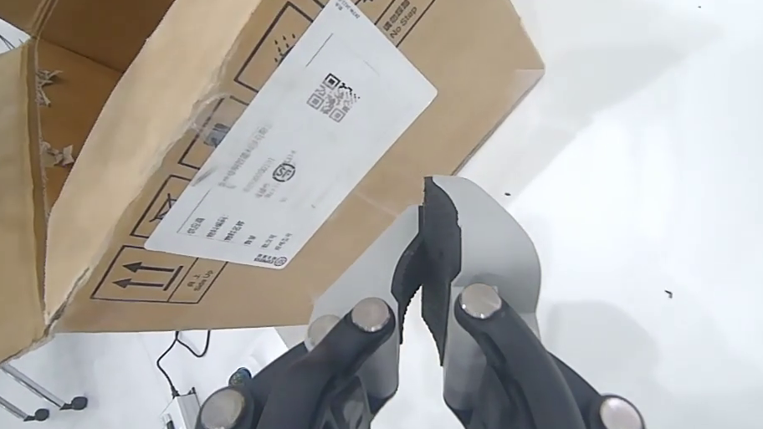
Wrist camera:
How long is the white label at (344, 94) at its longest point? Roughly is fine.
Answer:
It measures roughly 13 cm.
